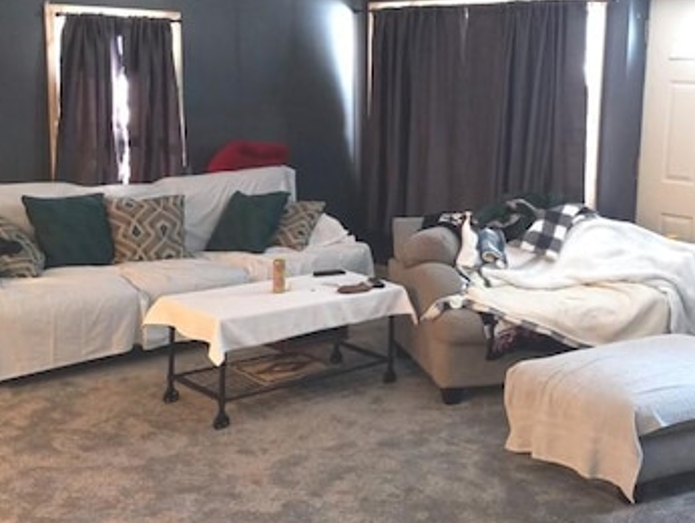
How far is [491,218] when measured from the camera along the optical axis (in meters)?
5.32

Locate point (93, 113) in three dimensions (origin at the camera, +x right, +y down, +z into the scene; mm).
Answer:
(-1499, -877, 5875)

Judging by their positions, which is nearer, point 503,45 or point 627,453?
point 627,453

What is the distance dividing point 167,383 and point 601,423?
214 centimetres

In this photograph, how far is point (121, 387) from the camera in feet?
15.8

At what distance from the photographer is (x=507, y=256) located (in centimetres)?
514

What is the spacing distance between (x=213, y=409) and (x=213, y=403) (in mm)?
77

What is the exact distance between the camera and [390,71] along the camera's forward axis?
6921 millimetres

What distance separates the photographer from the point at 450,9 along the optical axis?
21.0 ft

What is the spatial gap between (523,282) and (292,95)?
9.17 feet

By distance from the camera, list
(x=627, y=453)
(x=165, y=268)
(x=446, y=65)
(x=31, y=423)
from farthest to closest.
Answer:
(x=446, y=65), (x=165, y=268), (x=31, y=423), (x=627, y=453)

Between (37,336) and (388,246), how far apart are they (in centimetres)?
313

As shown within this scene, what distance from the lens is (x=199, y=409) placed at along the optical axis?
4525mm

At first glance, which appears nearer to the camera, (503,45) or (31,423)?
(31,423)

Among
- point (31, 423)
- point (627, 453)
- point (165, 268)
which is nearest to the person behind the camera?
point (627, 453)

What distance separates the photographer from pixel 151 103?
20.3 feet

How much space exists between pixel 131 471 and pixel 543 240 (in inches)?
96.5

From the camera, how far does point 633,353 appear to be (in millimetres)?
3869

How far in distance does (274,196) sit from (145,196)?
793mm

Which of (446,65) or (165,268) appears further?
(446,65)

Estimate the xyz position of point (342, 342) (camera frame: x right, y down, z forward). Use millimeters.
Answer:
(-23, 429, 5158)

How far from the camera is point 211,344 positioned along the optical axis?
418cm

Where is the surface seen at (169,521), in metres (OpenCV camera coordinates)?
(-0.61, 0.90, 3.43)
